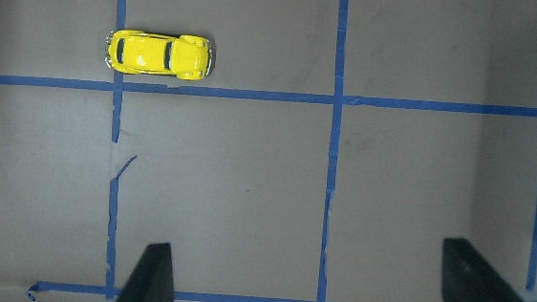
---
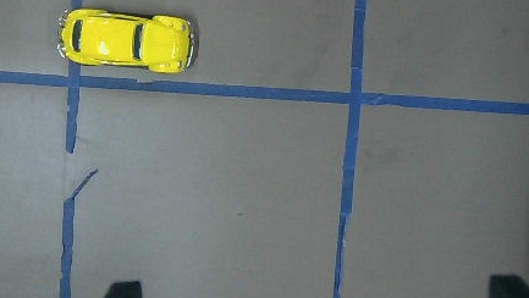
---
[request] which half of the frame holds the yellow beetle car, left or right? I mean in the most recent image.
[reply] left
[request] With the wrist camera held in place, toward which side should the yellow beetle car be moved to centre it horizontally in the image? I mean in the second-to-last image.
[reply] right
